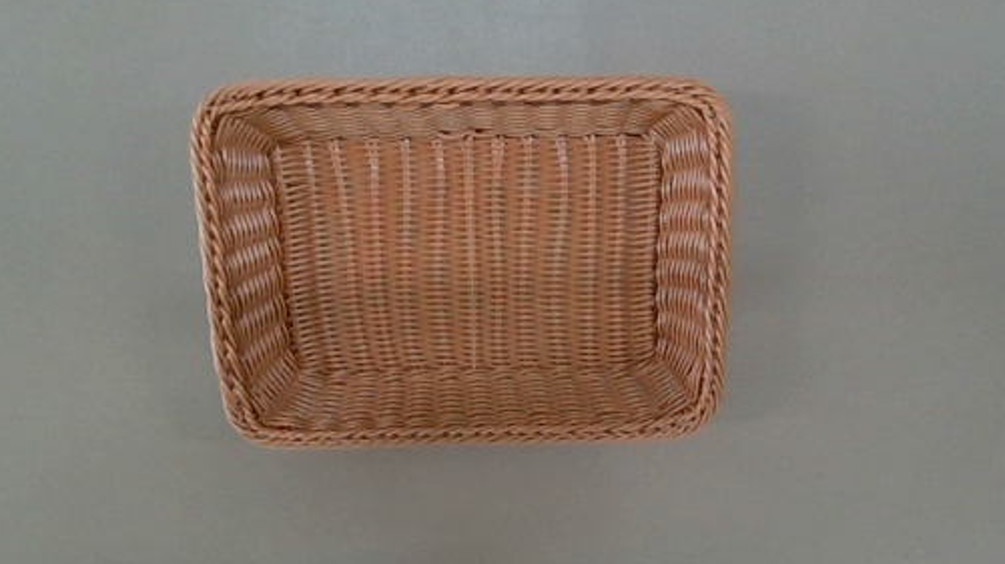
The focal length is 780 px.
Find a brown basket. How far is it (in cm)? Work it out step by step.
Location: (452, 259)
Opposite edges: (204, 264), (726, 257)
Span in pixels = √((726 − 204)² + (264 − 257)²) = 522 px
Actual span ≈ 34.3 cm
Distance = focal length × actual span ÷ span in pixels = 780 × 34.3 ÷ 522 = 51.3 cm
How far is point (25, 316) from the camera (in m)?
0.567
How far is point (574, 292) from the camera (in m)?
0.578
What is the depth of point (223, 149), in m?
0.502
